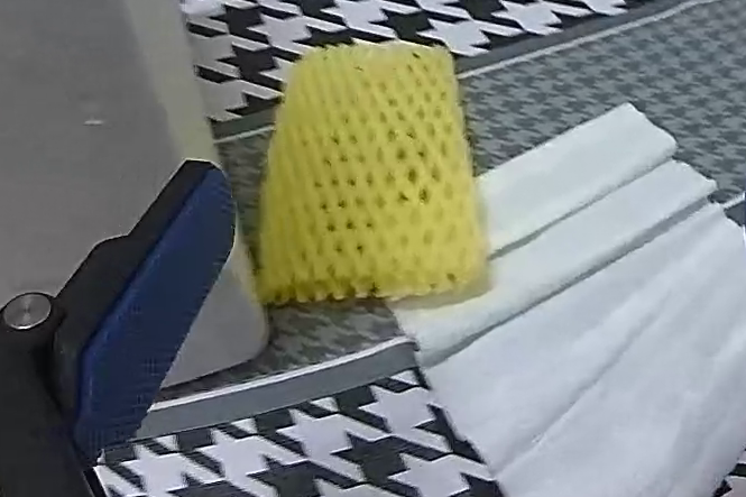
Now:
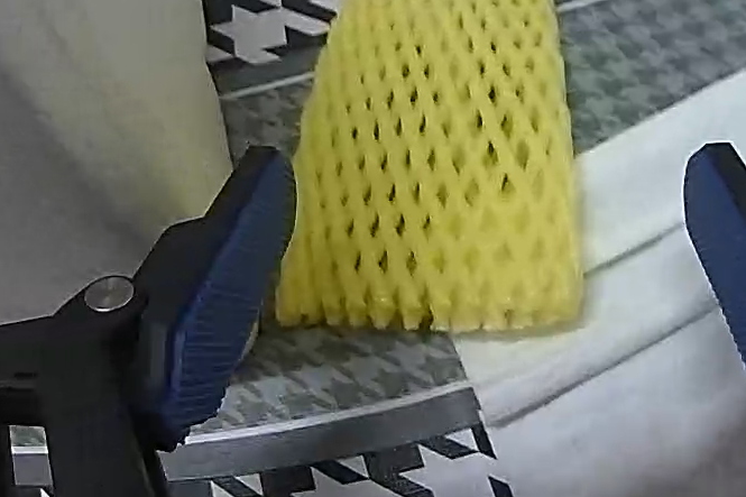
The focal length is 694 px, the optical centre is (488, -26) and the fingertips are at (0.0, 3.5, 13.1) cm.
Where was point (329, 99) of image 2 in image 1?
[288, 142]
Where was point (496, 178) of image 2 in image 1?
[417, 191]
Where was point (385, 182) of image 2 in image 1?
[335, 198]
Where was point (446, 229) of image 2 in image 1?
[383, 227]
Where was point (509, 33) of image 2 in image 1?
[422, 92]
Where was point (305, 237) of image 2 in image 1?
[278, 239]
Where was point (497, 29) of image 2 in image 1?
[412, 90]
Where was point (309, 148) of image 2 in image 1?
[274, 178]
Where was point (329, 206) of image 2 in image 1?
[294, 217]
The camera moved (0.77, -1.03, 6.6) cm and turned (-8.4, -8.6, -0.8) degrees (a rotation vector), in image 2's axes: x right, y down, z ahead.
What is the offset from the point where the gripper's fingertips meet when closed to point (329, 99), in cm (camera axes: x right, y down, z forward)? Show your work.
In image 1: (288, 142)
Lens distortion: too large to triangulate
Depth ≈ 17.8 cm
Right of the camera ≈ -4.2 cm
Down from the camera ≈ 3.3 cm
From the fingertips = (right, down, depth) - fingertips = (-4.2, 3.3, 17.8) - (0.0, 3.5, 13.1) = (-4.2, -0.2, 4.7) cm
Is that point where the fingertips would close? no
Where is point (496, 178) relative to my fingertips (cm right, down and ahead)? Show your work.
In image 1: (417, 191)
Lens distortion: small
With the camera's turn undone = (417, 191) rotated by (8.4, 8.6, 0.8) degrees = (520, 82)
Shift in y = 82 - 178 = -96 px
Pixels from centre = 82 - (-26) = 108 px
Depth = (focal length × move down - pixels from centre × move ahead) / shift = (694 × (-1.03) - 108 × 6.6) / (-96) = (-714.82 - 712.8) / (-96) = -1427.62 / (-96) = 14.9 cm
Right of the camera = (x - centre x) × depth / focal length = (496 - 488) × 14.9 / 694 = 0.2 cm
Down from the camera = (y - centre y) × depth / focal length = (178 - (-26)) × 14.9 / 694 = 4.4 cm
From the fingertips = (right, down, depth) - fingertips = (0.2, 4.4, 14.9) - (0.0, 3.5, 13.1) = (0.2, 0.9, 1.8) cm
Is that point where the fingertips would close? no
